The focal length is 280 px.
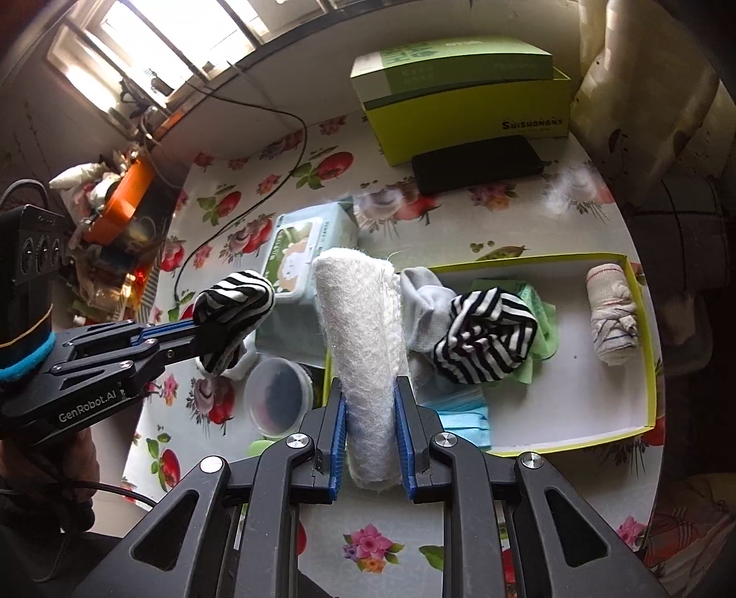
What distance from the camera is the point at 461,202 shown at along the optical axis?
29.2 cm

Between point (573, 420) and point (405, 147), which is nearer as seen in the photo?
point (573, 420)

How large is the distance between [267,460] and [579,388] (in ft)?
0.766

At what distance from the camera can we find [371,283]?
0.116 meters

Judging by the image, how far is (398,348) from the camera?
128 mm

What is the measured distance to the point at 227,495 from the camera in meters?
0.061

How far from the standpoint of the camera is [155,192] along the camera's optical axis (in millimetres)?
538

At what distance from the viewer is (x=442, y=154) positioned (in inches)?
12.50

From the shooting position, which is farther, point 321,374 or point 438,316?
point 321,374

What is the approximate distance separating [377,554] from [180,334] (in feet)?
0.818

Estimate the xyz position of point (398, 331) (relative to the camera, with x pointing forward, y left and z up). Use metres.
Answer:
(0.131, -0.014, -0.009)

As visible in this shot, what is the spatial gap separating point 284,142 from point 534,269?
1.761 ft

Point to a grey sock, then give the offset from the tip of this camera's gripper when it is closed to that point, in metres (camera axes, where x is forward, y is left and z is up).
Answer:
(421,290), offset (0.080, -0.040, 0.053)

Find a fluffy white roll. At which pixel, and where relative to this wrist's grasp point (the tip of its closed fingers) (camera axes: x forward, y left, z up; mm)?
(361, 331), offset (-22, 3, 29)

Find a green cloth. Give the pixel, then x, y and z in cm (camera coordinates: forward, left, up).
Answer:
(543,322), at (20.3, -14.7, -0.8)

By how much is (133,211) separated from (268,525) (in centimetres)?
74.0

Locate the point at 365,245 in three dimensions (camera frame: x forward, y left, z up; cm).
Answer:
(32.0, 0.3, 7.7)

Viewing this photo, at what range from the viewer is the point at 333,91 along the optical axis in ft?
1.299

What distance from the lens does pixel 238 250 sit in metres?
0.419
